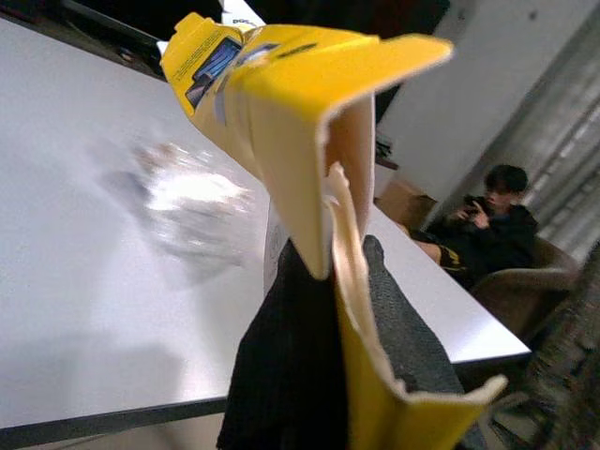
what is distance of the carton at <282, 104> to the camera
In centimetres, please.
7.2 centimetres

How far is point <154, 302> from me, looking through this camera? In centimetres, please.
25.5 centimetres

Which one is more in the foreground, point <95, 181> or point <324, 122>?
point <324, 122>

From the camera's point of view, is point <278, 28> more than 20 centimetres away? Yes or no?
no

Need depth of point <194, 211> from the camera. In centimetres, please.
34.6 centimetres

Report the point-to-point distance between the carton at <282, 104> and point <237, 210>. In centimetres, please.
32.4 centimetres

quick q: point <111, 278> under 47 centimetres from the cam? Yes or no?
yes

